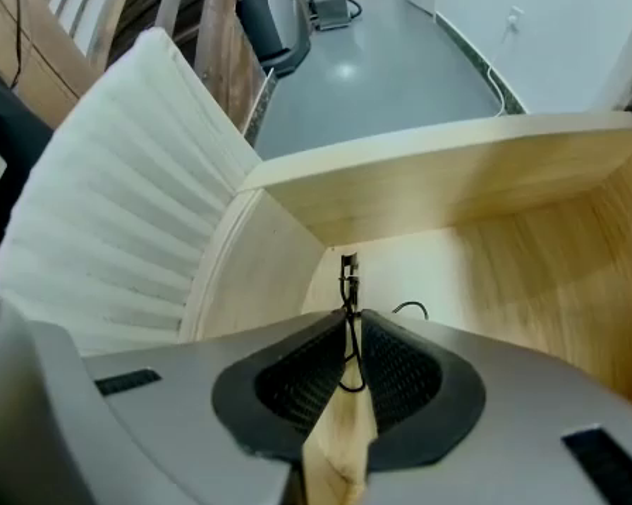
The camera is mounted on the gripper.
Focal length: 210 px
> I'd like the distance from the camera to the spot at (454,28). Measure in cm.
80.5 centimetres.
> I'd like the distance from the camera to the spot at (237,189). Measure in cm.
10.3 centimetres.
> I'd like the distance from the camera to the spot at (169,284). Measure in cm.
8.7 centimetres.
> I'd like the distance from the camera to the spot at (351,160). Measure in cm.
8.9 centimetres.
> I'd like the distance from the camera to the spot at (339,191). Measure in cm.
10.7 centimetres.
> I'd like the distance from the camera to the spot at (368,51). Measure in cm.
107.4 centimetres.
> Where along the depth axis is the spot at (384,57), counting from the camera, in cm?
I'd say 101.0 centimetres.
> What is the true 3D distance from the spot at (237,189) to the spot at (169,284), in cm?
Somewhere around 5.3 centimetres.
